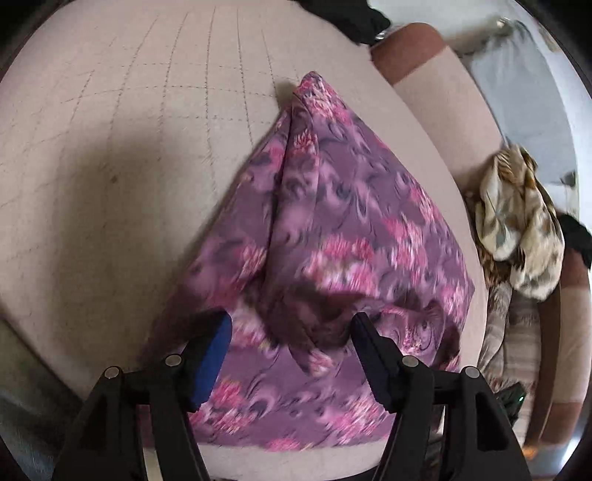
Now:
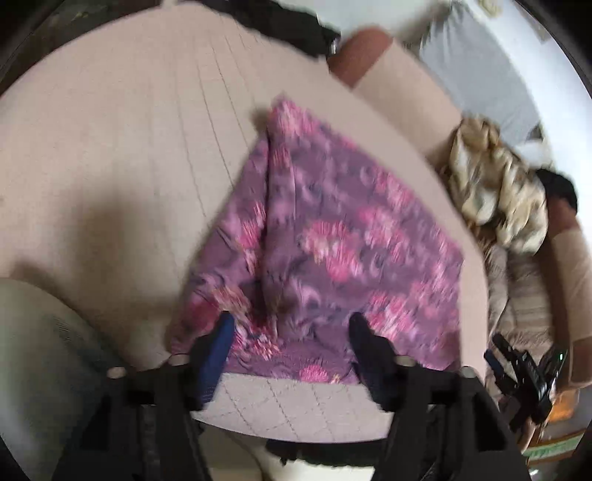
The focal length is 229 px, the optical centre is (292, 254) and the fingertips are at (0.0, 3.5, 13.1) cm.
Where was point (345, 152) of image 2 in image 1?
[378, 152]
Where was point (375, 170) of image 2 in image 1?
[409, 177]
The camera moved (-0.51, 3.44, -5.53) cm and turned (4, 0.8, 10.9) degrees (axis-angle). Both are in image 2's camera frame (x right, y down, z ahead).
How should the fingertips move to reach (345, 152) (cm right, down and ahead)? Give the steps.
Match in image 1: (378, 152)
Lens distortion: too large to triangulate
Estimated depth ≈ 24.9 cm
Right of the camera ≈ 6.3 cm
Down from the camera ≈ -12.0 cm
From the fingertips = (right, down, depth) − fingertips = (6.3, -12.0, 24.9) − (0.0, 3.5, 13.1) = (6.3, -15.5, 11.8) cm
Between the fingers? no
